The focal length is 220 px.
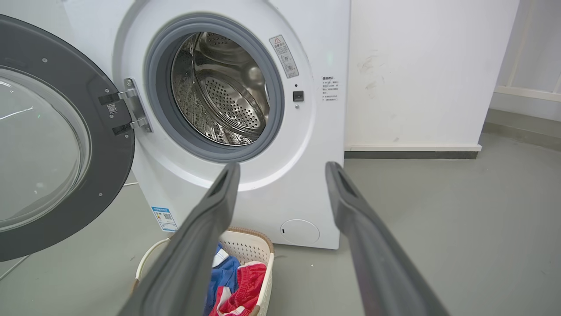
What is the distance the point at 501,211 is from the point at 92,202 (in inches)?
49.03

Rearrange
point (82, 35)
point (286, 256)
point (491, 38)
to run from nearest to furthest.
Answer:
point (82, 35) → point (286, 256) → point (491, 38)

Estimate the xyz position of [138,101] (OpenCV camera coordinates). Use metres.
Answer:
(-0.357, -0.136, 0.540)

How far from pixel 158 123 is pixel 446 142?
119.0 centimetres

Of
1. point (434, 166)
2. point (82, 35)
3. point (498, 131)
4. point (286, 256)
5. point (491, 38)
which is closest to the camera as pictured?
point (82, 35)

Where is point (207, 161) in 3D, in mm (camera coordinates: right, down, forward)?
(-197, 18, 590)

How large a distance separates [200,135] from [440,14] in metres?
0.969

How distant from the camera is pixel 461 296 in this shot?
0.509m

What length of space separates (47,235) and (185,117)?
0.416m

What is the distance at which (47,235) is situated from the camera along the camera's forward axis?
45.1 cm

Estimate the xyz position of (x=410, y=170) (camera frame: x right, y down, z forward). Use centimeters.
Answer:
(60.7, 6.9, 99.2)

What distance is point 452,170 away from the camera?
3.123ft

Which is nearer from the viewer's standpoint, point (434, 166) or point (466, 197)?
point (466, 197)

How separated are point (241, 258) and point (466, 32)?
1134 millimetres

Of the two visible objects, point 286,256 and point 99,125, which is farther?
point 286,256

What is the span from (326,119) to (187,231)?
0.406 m

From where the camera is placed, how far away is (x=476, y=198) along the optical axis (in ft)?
2.578

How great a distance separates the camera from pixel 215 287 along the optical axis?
0.508 m

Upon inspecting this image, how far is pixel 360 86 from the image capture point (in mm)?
964

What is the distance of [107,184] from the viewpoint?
518 millimetres

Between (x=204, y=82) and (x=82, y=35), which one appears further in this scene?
(x=204, y=82)

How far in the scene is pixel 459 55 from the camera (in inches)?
32.61

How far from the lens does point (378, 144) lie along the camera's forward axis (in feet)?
3.524
